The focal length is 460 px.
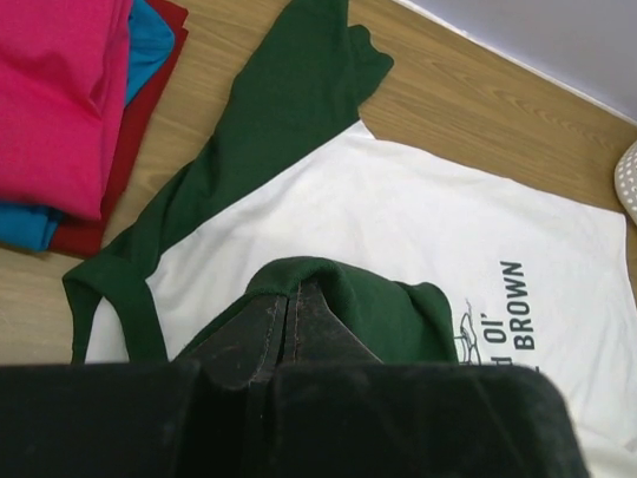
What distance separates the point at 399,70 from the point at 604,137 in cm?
33.3

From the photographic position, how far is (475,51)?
570 millimetres

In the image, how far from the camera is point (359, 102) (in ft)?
1.488

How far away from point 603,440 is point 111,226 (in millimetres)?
501

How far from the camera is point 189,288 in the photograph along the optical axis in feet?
1.109

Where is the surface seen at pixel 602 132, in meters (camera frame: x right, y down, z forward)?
(0.391, -0.146, 0.633)

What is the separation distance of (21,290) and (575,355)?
0.504m

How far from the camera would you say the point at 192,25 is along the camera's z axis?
41.0 centimetres

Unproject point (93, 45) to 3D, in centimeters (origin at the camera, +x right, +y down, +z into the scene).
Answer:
(-14.2, -12.2, 28.5)

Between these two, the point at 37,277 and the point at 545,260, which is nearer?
the point at 37,277

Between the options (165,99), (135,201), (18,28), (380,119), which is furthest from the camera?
(380,119)

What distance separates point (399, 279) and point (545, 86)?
15.11 inches

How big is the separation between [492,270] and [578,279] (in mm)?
128

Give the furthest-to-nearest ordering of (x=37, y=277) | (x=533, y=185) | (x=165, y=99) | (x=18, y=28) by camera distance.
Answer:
(x=533, y=185)
(x=165, y=99)
(x=37, y=277)
(x=18, y=28)

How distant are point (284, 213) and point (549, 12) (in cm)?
42.1

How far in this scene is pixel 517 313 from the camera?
466 mm

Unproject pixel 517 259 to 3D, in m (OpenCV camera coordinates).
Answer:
(0.210, 0.021, 0.489)

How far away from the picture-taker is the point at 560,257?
51.9 centimetres

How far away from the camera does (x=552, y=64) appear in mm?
611

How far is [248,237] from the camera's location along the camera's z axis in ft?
1.211

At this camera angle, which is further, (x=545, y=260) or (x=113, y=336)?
(x=545, y=260)

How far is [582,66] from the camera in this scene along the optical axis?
61.1 cm
